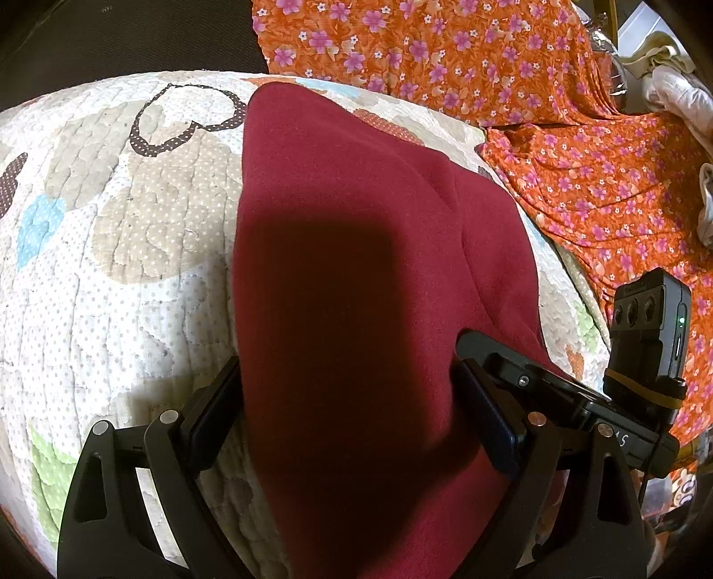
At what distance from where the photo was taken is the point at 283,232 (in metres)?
0.091

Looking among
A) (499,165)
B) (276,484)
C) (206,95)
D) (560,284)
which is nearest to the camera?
(276,484)

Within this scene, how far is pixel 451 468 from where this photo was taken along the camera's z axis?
0.291ft

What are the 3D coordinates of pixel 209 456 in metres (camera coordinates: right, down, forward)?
(-0.045, 0.051, 0.065)

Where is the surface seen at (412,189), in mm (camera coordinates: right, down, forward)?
(29, -50, 126)

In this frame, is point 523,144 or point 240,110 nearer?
point 240,110

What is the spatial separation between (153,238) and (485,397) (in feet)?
0.543

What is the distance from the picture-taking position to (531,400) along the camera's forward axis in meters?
0.095

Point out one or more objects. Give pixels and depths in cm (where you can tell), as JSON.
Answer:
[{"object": "heart-patterned quilt", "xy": [112, 232]}, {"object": "folded dark red garment", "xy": [348, 249], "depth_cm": 9.7}]

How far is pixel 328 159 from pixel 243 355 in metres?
0.084

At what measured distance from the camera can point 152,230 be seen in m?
0.115

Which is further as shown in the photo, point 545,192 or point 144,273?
point 545,192

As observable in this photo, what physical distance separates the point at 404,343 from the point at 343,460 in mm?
46

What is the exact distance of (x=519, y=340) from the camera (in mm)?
128

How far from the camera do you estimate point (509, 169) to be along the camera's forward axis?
356 millimetres

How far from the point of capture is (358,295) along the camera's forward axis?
9.4 centimetres

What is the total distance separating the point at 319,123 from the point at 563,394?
16.1 cm

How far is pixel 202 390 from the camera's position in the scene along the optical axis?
0.079m
